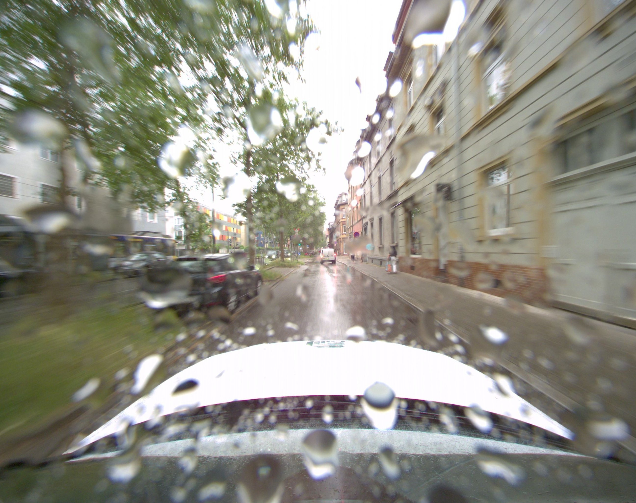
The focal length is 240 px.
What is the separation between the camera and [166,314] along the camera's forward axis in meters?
4.96

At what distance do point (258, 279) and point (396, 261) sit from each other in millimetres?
8299

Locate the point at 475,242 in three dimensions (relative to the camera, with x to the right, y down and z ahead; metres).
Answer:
(4.60, -0.24, 7.14)

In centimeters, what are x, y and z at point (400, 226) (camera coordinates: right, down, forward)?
(452, -137, 1383)

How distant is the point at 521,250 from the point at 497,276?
0.91m

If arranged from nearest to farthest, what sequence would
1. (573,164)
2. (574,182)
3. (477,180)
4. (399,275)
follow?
(574,182) → (573,164) → (477,180) → (399,275)

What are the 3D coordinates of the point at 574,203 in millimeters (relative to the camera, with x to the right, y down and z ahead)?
(4819, -883, 4554)

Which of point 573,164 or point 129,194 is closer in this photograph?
point 573,164

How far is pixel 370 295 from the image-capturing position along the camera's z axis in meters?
8.17

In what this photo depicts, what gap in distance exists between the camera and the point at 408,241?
1291 centimetres

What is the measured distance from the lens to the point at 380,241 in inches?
738

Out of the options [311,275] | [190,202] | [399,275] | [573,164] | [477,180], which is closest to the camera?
[573,164]

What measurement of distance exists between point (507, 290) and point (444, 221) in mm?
4430

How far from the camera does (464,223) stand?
302 inches

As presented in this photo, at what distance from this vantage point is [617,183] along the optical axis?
3.88m

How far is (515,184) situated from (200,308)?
25.5ft

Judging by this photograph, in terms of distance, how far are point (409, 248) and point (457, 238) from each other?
4.79 metres

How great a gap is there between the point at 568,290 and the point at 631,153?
8.15 feet

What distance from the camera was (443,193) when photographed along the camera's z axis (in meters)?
8.15

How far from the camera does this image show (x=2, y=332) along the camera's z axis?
3.37 metres

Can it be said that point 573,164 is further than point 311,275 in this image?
No

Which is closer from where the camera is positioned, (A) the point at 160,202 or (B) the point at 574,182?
(B) the point at 574,182

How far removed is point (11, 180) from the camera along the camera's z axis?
17.6 m
